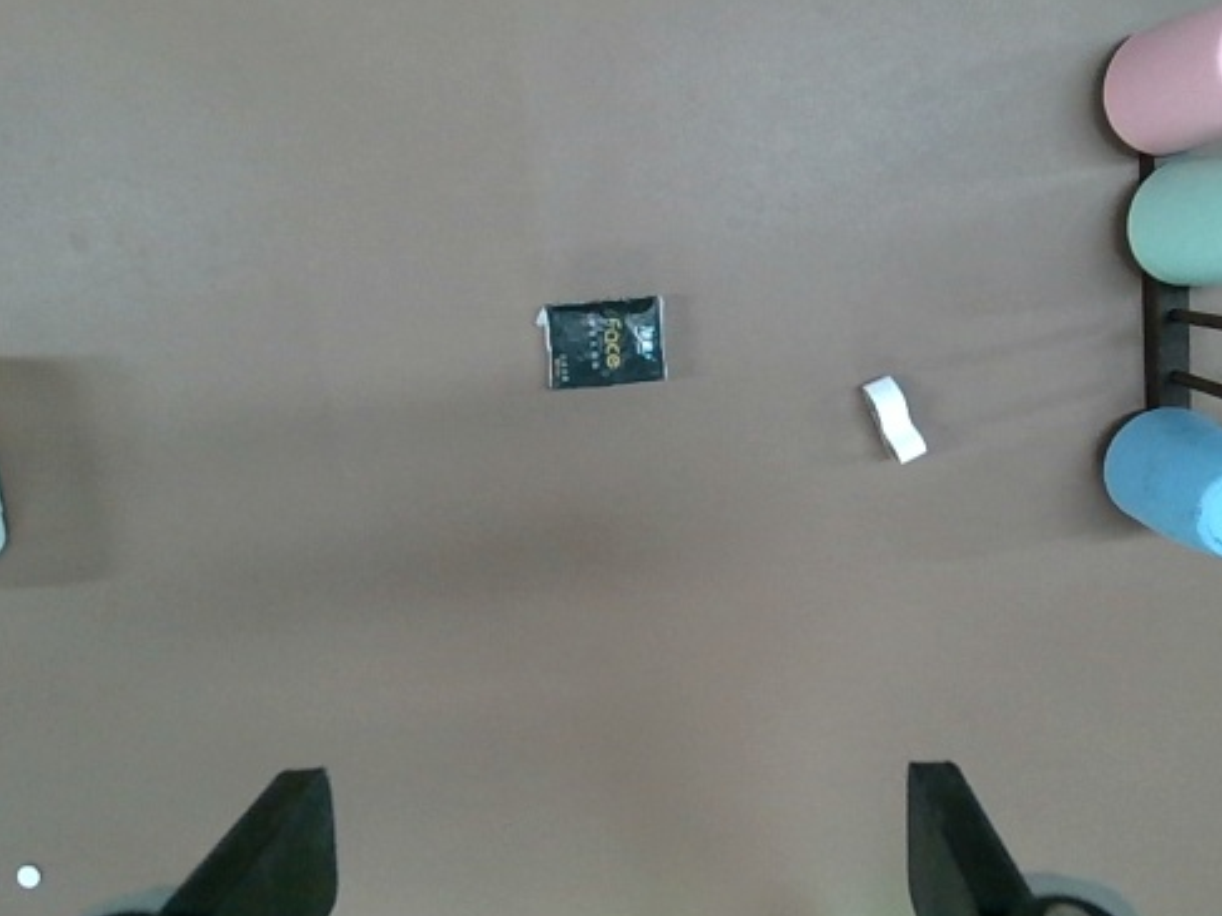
point-to-point distance the white scrap at (894, 420)–the black packet at (608, 345) - 189 millimetres
the black packet long side - 75 millimetres
the black packet width (real) - 53 millimetres
